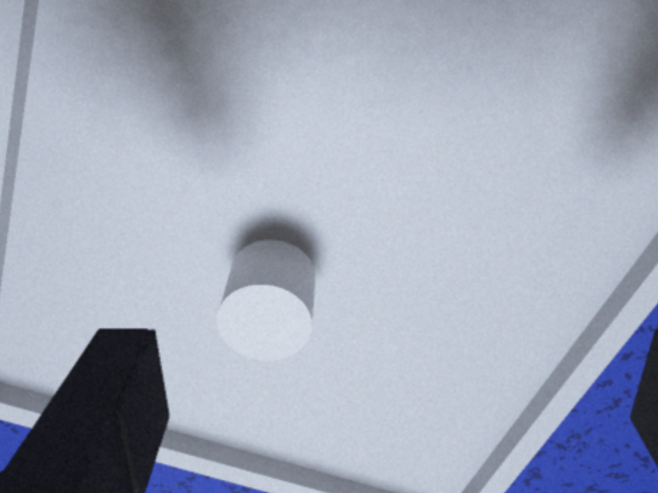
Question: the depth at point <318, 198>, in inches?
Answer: Approximately 6.0 in

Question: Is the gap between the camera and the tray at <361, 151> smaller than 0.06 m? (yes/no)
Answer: No

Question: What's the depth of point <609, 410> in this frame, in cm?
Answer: Approximately 19.0 cm

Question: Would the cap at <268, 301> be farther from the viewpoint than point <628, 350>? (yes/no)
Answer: No

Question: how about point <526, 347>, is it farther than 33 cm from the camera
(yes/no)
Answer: No

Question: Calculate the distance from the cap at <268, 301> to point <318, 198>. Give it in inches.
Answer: Approximately 1.1 in

